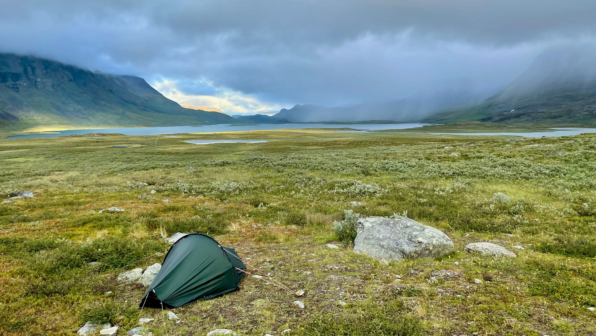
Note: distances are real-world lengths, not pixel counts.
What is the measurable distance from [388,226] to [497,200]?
9.40 m

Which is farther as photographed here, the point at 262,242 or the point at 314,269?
the point at 262,242

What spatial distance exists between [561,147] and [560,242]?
36.3m

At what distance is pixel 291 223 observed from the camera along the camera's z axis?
52.2 ft

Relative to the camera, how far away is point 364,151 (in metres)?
54.7

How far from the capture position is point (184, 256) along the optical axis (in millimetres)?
8758

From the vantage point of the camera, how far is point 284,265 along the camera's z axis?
10.3m

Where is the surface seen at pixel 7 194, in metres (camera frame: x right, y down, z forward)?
(-24.42, 2.21, 22.84)

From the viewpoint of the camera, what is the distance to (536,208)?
47.7ft

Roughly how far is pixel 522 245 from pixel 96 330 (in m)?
14.3

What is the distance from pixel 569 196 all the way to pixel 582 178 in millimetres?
6560

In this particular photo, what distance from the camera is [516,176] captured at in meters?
22.7

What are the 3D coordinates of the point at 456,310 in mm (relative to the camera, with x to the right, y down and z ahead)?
(3991, 3578, 6828)

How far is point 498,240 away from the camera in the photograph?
11523 millimetres

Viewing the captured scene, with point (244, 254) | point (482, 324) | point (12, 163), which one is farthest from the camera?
point (12, 163)

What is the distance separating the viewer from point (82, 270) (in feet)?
31.2

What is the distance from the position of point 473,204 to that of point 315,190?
36.8 feet

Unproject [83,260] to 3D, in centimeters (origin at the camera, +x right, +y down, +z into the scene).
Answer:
(-799, 344, 1012)

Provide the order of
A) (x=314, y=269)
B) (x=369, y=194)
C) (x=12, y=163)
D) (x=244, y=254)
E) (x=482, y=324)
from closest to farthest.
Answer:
(x=482, y=324) < (x=314, y=269) < (x=244, y=254) < (x=369, y=194) < (x=12, y=163)

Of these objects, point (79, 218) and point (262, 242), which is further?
point (79, 218)

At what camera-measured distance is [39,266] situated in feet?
30.6

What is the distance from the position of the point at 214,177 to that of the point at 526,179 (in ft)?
98.8

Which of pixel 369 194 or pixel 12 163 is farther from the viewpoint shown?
pixel 12 163
